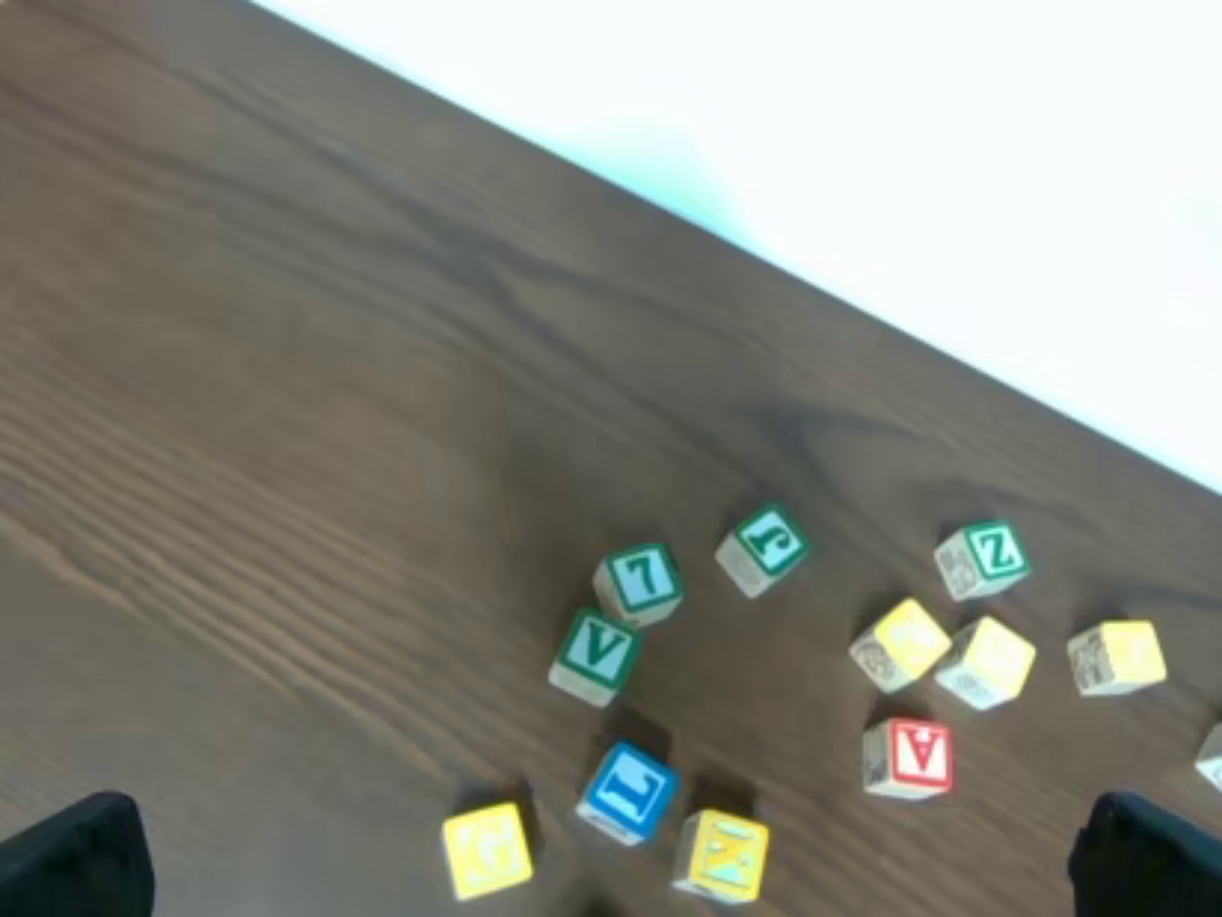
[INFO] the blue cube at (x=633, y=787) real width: 3.3 cm
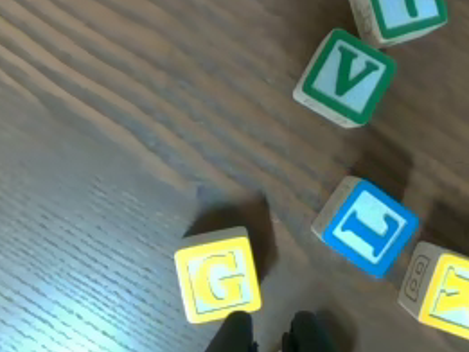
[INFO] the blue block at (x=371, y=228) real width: 3.0 cm
